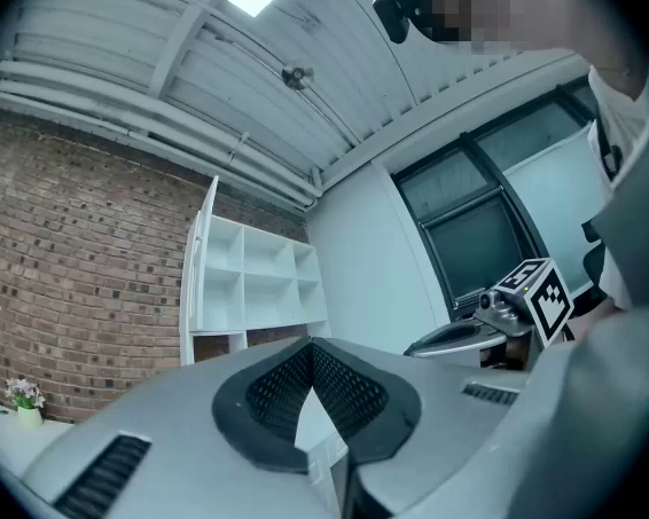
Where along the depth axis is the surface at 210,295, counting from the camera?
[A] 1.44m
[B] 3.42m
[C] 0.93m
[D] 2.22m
C
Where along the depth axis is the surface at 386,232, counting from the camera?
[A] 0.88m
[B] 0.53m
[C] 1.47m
C
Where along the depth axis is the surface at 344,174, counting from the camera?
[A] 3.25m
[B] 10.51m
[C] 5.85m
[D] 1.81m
D
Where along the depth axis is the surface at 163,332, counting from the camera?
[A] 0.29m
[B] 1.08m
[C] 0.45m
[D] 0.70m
D
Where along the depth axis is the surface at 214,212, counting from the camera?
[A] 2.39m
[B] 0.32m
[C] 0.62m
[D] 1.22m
D
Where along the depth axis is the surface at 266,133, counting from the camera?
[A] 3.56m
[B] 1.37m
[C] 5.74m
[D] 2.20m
B
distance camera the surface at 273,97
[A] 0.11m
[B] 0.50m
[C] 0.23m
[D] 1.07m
D
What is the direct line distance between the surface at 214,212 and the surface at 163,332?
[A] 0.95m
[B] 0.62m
A
